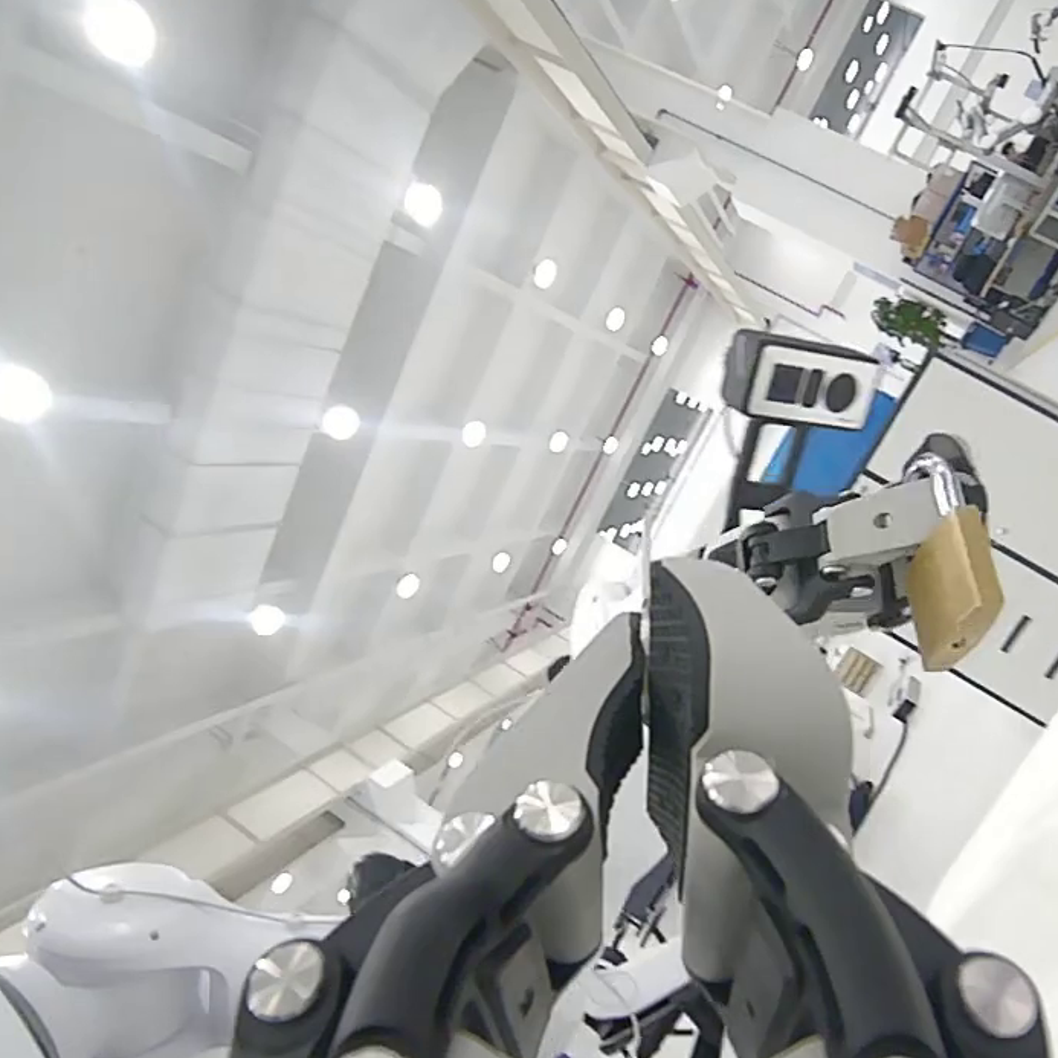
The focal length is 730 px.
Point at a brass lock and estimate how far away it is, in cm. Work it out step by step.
Location: (956, 599)
Endpoints: (939, 521), (967, 651)
Apparent size = √((967 - 939)² + (651 - 521)²) = 133 px
Physical size ≈ 4.0 cm
Distance from the camera = focal length · physical size / apparent size = 730 · 4.0 / 133 = 22.0 cm
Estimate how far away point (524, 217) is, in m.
4.68
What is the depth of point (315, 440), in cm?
417.6
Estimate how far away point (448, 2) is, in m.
3.31
